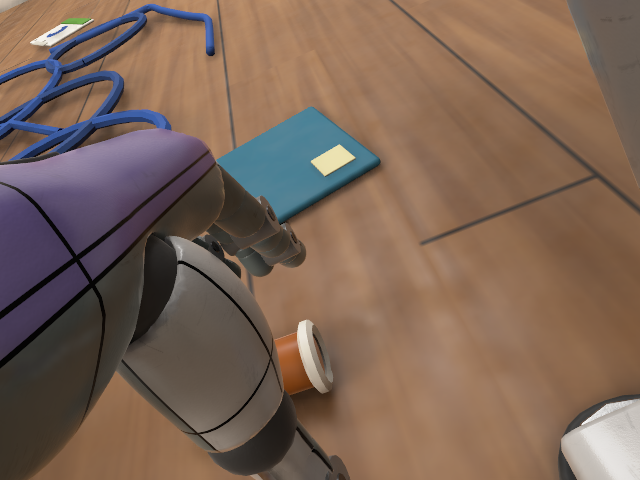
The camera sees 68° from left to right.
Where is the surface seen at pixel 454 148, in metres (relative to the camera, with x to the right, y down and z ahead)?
(0.122, -0.083, 0.427)

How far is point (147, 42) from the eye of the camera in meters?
1.024

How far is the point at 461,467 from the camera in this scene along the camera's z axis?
245mm

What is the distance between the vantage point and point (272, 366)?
103mm

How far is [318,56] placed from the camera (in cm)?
67.0

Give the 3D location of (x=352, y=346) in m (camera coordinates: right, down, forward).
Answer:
(0.022, 0.072, 0.317)

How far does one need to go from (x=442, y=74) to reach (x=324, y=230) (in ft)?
0.816

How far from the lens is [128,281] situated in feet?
0.244

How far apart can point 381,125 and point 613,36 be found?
429 mm

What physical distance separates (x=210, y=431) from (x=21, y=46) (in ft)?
5.862

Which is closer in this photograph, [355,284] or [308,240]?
[355,284]

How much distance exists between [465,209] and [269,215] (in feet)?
0.773

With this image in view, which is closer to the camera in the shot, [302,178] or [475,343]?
[475,343]

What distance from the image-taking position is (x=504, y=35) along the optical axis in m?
0.538

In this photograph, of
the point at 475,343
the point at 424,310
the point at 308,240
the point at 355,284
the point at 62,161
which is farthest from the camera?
the point at 308,240

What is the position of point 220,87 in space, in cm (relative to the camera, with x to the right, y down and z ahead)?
(-15.0, -23.0, 71.0)

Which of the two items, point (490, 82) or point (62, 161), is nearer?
point (62, 161)

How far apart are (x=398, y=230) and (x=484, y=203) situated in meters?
0.070

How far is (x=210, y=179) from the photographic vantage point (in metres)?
0.123

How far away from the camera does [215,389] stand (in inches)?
3.62

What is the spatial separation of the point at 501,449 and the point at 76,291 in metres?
0.243

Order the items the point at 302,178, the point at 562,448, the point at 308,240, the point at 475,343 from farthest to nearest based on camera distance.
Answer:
the point at 302,178, the point at 308,240, the point at 475,343, the point at 562,448

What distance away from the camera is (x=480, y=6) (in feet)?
2.002
